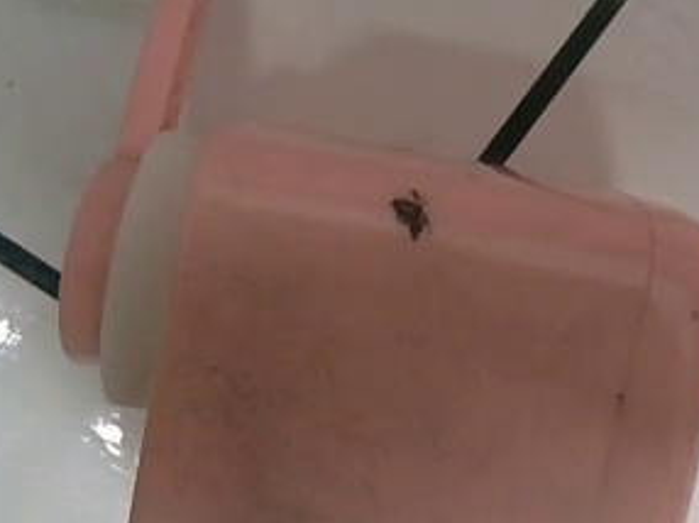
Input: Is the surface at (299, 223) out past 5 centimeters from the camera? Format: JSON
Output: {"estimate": true}
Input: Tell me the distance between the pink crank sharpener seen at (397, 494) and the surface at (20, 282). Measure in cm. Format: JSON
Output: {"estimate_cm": 8.3}
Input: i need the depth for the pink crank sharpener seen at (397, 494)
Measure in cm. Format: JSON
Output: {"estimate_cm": 9.5}
